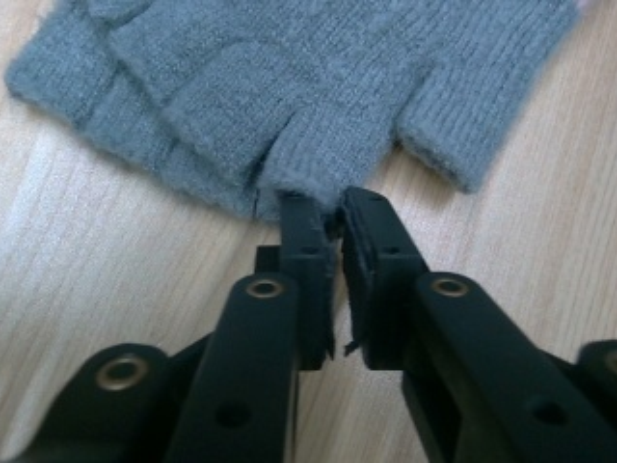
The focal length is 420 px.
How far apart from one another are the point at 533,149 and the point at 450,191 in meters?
0.03

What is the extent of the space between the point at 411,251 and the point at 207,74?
0.228 ft

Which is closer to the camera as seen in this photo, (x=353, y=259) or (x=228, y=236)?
(x=353, y=259)

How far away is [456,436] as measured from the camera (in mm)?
64

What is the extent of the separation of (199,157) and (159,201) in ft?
0.05

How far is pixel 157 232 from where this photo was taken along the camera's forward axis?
0.11 meters

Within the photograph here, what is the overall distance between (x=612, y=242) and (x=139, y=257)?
133 millimetres

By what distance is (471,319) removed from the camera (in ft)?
0.21

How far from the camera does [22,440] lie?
9.5 centimetres

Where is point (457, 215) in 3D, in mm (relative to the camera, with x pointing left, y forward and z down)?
(-42, 118, -5)

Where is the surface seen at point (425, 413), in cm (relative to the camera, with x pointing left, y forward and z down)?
(-2.0, 7.1, 3.1)

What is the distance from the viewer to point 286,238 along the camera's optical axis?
0.271ft

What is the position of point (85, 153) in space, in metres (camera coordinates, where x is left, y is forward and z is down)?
(0.058, 0.107, -0.020)

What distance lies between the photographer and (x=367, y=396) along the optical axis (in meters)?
0.11

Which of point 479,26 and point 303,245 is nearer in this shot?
point 303,245

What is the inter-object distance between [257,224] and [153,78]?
4.6 cm

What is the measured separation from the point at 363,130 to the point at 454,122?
2.5 cm

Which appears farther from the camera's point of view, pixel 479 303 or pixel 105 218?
pixel 105 218

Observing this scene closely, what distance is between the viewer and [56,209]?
10.4 cm

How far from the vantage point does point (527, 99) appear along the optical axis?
0.13 meters

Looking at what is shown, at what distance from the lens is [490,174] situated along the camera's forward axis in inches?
4.78
